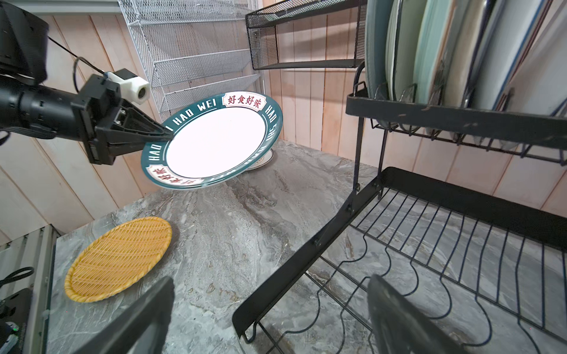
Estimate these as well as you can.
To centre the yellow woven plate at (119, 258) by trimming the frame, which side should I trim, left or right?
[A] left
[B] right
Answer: [B]
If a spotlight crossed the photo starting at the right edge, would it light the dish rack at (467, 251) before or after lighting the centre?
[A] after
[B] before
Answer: [B]
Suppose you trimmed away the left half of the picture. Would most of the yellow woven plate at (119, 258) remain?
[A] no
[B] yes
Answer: [A]
